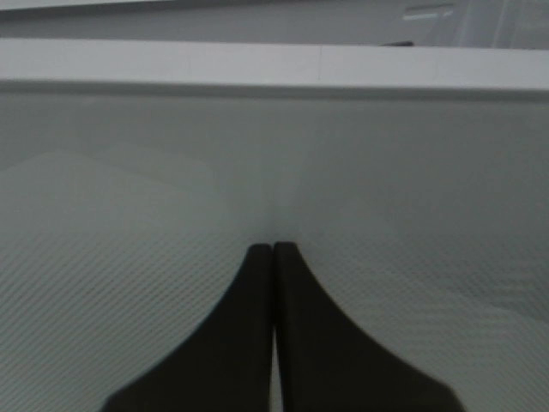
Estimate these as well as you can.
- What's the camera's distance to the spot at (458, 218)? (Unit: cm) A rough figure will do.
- 13 centimetres
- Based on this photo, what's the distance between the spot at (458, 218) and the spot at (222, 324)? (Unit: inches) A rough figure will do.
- 3 inches
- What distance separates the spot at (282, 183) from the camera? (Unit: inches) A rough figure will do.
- 5 inches
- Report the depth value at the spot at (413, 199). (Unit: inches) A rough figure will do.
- 5 inches
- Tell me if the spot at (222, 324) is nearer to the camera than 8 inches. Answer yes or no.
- yes
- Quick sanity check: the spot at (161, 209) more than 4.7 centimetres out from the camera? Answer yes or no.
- yes
